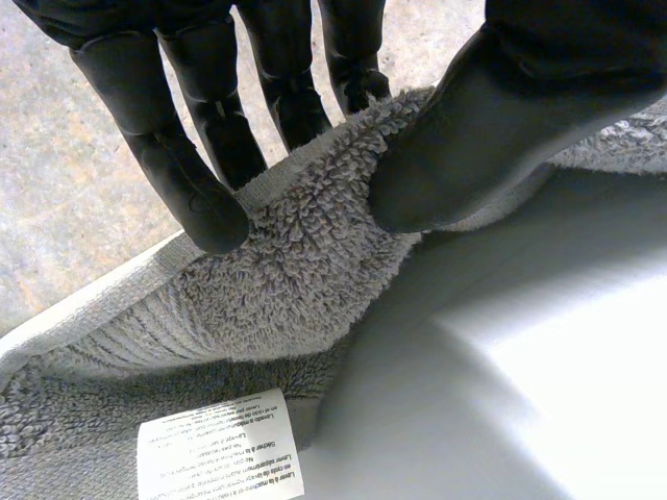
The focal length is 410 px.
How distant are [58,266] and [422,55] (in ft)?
2.275

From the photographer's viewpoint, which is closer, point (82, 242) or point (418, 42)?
point (82, 242)

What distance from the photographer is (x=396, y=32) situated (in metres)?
0.702

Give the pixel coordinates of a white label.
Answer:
(219, 450)

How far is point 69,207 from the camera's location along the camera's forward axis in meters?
0.593

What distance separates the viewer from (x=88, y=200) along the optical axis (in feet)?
1.967

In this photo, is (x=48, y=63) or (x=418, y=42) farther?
(x=418, y=42)

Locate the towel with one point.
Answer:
[301, 261]

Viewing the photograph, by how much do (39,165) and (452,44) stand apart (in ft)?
2.312

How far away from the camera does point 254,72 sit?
2.096 feet

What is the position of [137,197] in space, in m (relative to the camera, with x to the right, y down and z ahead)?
(-0.302, -0.086, 0.623)

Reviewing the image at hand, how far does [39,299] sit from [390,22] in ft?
2.351

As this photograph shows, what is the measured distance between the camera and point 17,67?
0.532 m

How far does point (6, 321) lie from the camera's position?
602 mm

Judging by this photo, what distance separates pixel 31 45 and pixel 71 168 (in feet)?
0.524

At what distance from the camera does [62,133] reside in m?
0.568

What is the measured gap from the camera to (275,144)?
67.9cm

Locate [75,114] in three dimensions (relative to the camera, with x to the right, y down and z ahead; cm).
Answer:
(-36.2, -19.5, 56.7)
